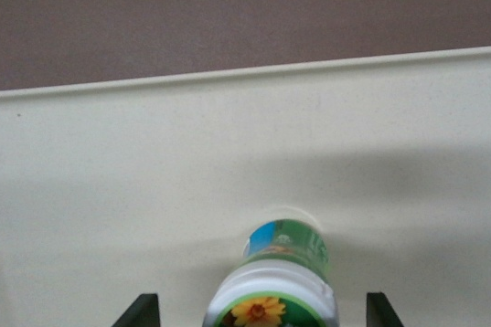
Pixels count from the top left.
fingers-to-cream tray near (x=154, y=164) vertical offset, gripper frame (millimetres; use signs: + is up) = 52
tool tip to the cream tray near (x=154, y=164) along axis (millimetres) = 64
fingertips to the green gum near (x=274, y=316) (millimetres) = 21
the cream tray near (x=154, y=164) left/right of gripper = left
